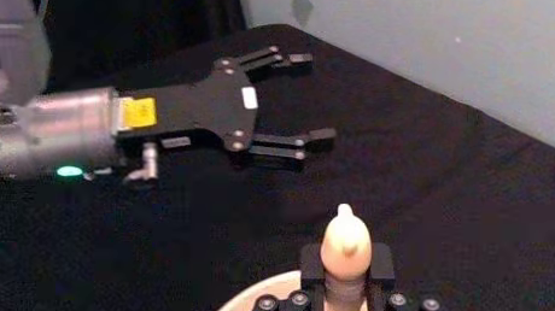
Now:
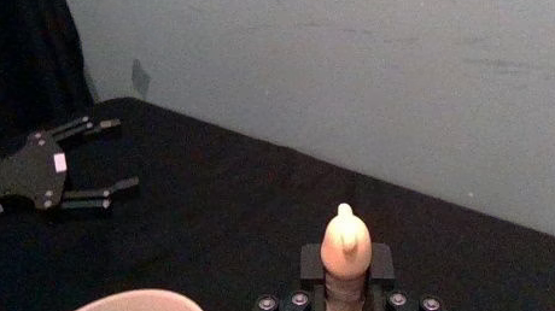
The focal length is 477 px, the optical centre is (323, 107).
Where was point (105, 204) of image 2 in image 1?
[299, 155]
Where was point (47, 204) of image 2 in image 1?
[237, 145]
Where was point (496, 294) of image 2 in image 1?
out of view
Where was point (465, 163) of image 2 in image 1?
out of view
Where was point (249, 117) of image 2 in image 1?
[426, 65]
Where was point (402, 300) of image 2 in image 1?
on the gripper
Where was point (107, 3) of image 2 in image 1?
out of view
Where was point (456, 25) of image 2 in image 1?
out of view
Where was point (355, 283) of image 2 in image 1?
on the gripper
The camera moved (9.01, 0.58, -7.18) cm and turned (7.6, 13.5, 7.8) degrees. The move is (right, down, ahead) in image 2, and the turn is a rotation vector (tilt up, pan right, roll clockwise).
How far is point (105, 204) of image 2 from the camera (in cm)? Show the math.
In image 1: (299, 155)
Lens distortion: small
Corrected for the turn = (299, 155) rotated by (-7.6, -13.5, -7.8) degrees = (193, 235)
Parallax in x = 193 - 105 = 88 px
Pixels from centre = 193 - 323 = -130 px
Depth = (focal length × move right - pixels from centre × move ahead) / parallax = (477 × 9.01 - (-130) × (-7.18)) / 88 = (4297.77 - 933.4) / 88 = 3364.37 / 88 = 38.2 cm
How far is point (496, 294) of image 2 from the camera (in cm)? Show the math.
In image 1: out of view, so can't triangulate
Estimated depth ≈ 38.6 cm
